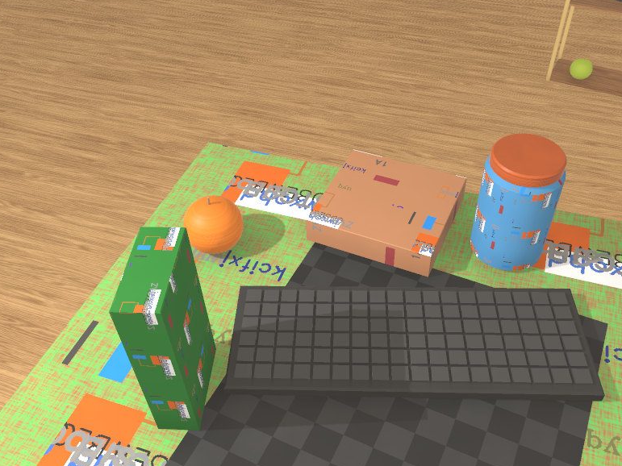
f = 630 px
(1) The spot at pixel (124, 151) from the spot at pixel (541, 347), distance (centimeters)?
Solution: ~190.0 cm.
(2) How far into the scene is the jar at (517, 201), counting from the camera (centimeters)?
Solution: ~63.7 cm.
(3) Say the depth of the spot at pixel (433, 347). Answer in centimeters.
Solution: ~62.5 cm.
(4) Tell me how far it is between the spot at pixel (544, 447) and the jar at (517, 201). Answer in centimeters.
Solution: ~23.6 cm.
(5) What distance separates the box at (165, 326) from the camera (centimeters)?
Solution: ~47.7 cm.
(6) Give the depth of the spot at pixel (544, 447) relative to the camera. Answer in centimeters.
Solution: ~56.4 cm.
